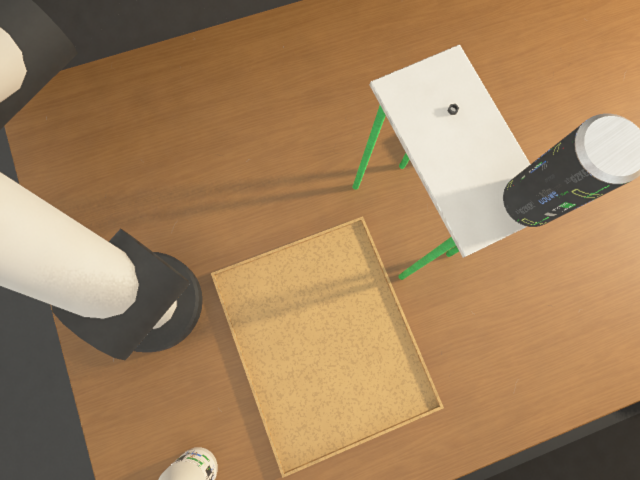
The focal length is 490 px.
Query: Please report the distance between the lens and the tray at (x=324, y=345). (Unit: millimeters) Tell me briefly.
Result: 716 mm, roughly.
Query: Camera-to-point at (x=377, y=195) range in millimeters? Tell me briefly.
Result: The point at (x=377, y=195) sits about 772 mm away.
Query: If I'm looking through this camera, how far away is the can at (x=575, y=171) in millimeters? Tell me briefly.
Result: About 351 mm.
Query: What's nearer the camera in this picture, the point at (x=305, y=268) or the point at (x=18, y=295)? Tell me briefly.
Result: It's the point at (x=305, y=268).
Query: Give the 3D distance separating the point at (x=377, y=195) and the tray at (x=324, y=345). (Unit: millimeters) Tell me briefly.
Result: My estimate is 247 mm.
Query: i need the depth for the point at (x=155, y=339)
(Unit: millimeters) Tell me briefly.
Result: I'd say 677 mm.
Query: From the camera, how far is the point at (x=468, y=95) in millimeters? Tell me briefly.
Result: 494 mm, roughly.
